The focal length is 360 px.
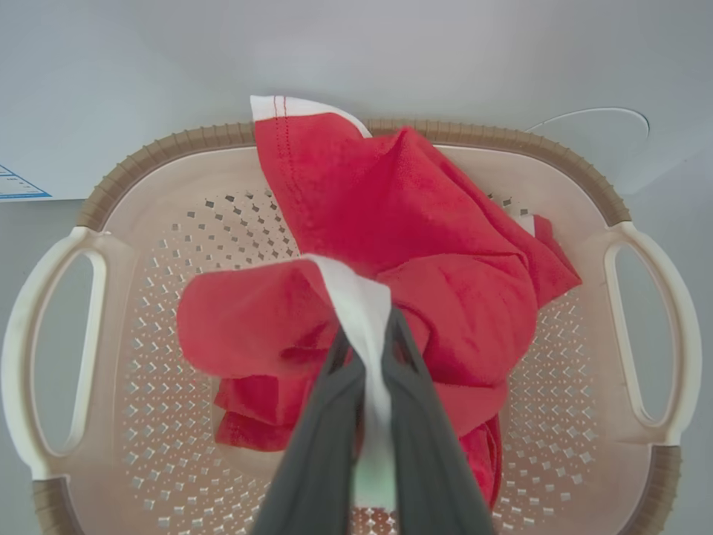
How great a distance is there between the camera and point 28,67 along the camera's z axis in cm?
19.8

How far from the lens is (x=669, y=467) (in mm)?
151

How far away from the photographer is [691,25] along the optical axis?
0.17 metres

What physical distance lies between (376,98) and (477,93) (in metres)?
0.07

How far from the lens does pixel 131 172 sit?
0.664 feet

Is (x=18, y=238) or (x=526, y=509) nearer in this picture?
(x=526, y=509)

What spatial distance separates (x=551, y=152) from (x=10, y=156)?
37.7 centimetres

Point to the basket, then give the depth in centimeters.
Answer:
[151,152], 21.0 centimeters

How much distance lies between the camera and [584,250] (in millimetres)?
228

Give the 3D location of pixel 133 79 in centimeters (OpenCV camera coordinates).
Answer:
(-12.7, -10.8, 21.2)

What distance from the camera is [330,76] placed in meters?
0.22

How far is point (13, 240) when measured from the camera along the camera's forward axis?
1.044 feet

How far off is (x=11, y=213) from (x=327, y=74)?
316 millimetres

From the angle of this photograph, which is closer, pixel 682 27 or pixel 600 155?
pixel 682 27

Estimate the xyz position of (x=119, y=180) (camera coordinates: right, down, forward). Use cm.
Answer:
(-12.7, -4.7, 19.8)

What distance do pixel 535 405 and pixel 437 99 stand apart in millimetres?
216

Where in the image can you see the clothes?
(419, 223)

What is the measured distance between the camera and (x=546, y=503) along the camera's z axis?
0.18 meters
